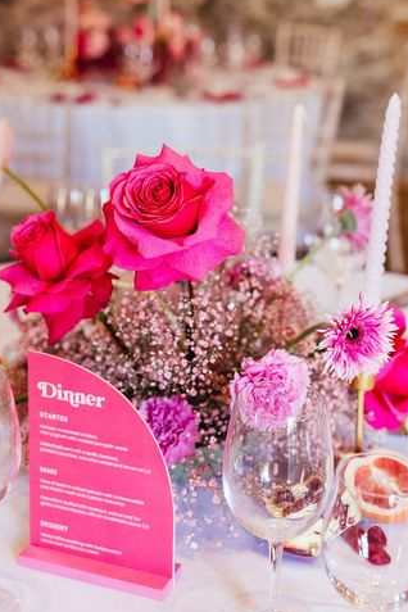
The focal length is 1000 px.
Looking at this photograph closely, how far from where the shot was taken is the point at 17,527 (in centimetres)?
115

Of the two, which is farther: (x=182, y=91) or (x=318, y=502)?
(x=182, y=91)

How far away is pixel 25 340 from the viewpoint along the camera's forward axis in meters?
1.23

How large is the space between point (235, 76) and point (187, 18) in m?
1.86

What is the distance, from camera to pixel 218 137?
389 cm

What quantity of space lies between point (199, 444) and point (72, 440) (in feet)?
0.49

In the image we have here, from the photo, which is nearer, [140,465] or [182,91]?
[140,465]

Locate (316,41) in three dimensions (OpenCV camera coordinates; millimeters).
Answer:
(689, -1621, 6069)

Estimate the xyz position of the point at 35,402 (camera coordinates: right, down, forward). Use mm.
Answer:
(-177, 101, 1045)

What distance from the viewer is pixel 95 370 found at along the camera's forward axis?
3.74ft

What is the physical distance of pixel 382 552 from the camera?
0.87 m

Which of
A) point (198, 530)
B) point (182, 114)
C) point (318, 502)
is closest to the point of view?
point (318, 502)

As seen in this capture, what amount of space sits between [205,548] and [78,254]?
0.36 m

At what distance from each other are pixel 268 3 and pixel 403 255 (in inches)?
84.0

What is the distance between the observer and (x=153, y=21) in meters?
4.62

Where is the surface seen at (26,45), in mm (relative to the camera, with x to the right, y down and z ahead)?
(-861, -1262, 4754)

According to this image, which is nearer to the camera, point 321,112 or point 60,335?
point 60,335

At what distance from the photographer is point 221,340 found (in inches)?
44.5

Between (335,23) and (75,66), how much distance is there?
2309mm

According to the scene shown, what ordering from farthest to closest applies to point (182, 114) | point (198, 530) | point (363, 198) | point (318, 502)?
point (182, 114)
point (363, 198)
point (198, 530)
point (318, 502)

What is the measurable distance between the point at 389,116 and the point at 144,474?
435 mm

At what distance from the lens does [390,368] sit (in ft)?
3.90

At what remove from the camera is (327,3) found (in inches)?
236
